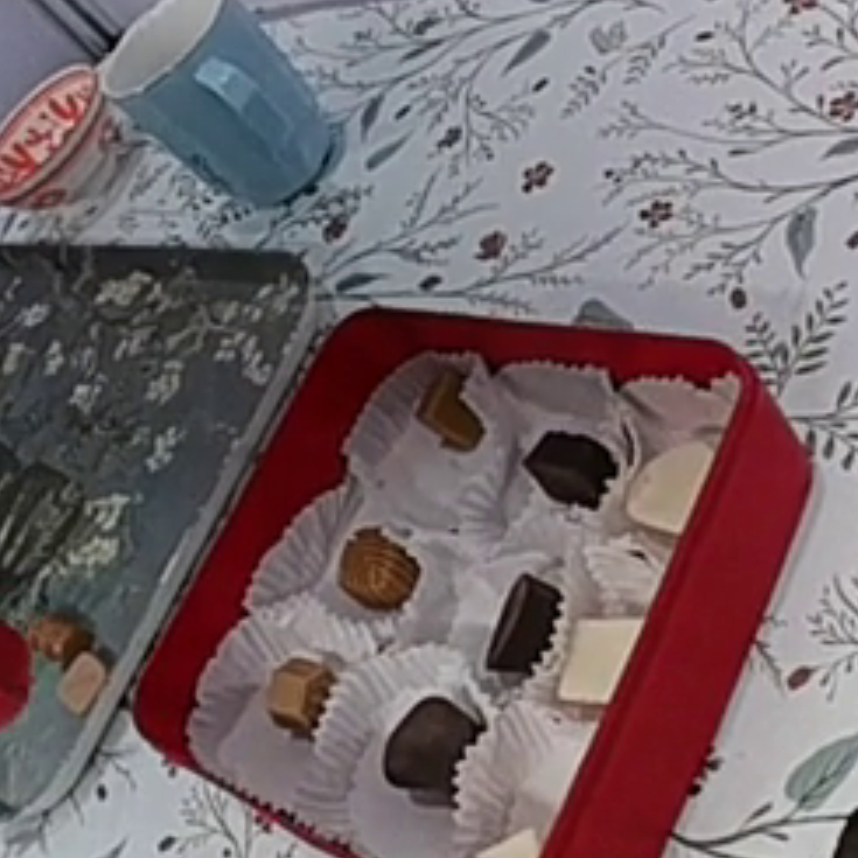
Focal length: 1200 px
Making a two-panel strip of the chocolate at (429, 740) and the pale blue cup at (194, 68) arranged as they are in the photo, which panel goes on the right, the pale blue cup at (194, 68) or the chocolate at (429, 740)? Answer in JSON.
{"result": "the chocolate"}
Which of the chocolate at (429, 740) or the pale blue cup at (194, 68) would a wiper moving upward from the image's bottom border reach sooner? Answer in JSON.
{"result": "the chocolate"}
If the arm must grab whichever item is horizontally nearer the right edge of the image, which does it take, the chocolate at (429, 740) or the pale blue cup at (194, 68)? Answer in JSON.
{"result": "the chocolate"}
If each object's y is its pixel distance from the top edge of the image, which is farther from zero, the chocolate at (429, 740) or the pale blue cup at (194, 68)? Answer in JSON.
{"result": "the chocolate"}
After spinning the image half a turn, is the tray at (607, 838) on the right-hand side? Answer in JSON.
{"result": "no"}
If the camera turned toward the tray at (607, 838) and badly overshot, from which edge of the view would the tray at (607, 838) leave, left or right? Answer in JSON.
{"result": "left"}
